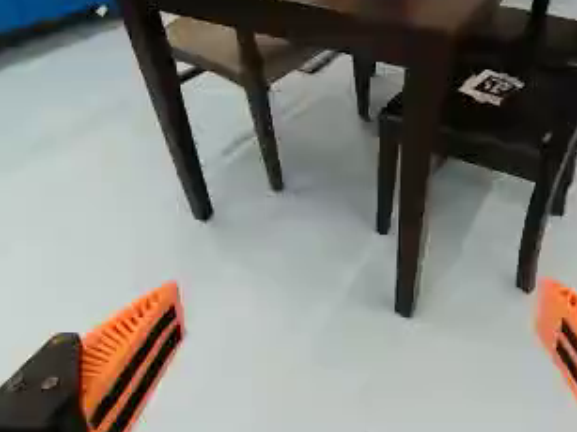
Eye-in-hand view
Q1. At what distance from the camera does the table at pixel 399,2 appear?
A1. ~26.2 in

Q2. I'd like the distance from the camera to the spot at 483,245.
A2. ~48.1 in

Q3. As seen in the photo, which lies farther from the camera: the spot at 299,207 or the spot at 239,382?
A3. the spot at 299,207

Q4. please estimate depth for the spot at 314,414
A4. ~37.9 in

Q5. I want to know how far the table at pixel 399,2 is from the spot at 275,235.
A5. ~31.6 in

